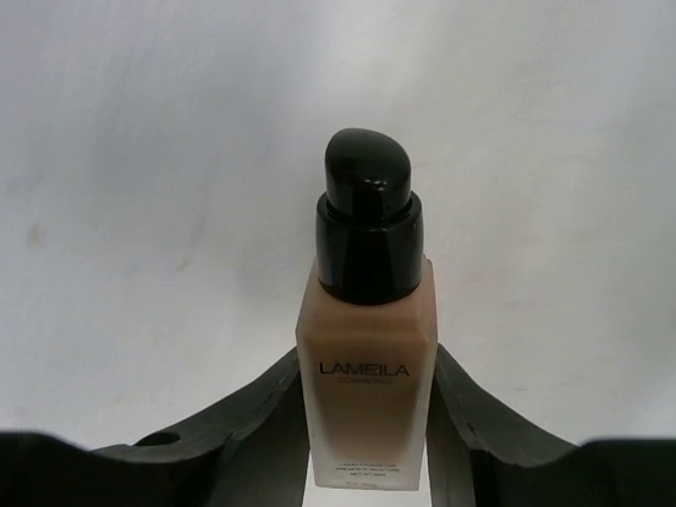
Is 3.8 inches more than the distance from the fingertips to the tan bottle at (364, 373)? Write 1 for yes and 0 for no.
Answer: 1
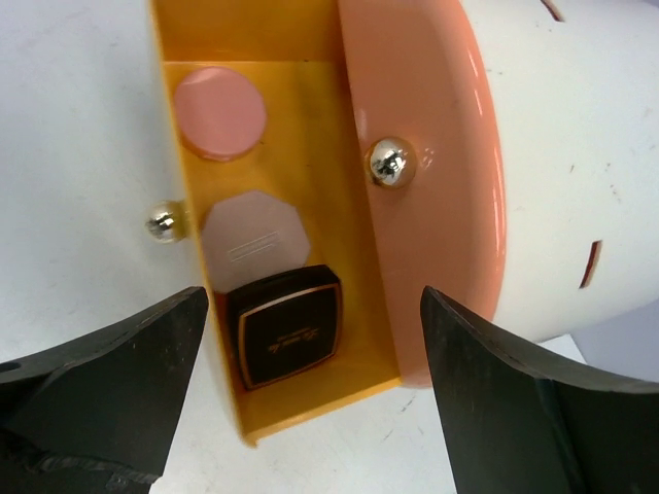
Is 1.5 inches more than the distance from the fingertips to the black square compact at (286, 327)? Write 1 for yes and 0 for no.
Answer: 0
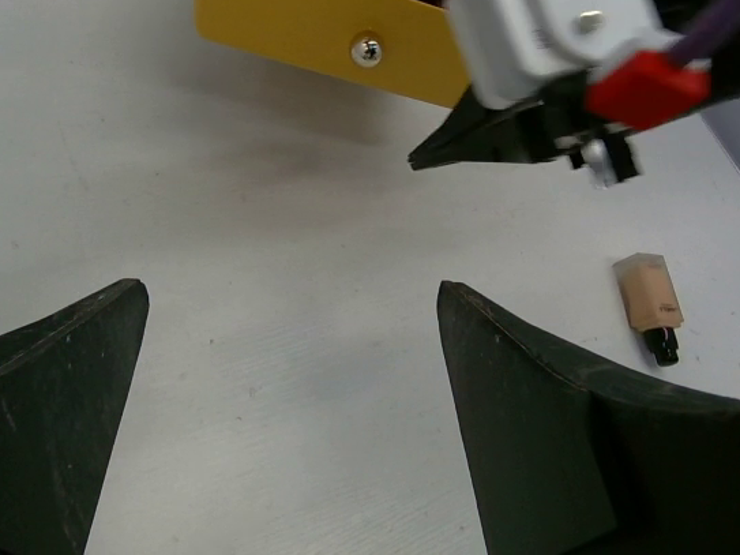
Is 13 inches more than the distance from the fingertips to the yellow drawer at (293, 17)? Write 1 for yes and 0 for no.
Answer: 1
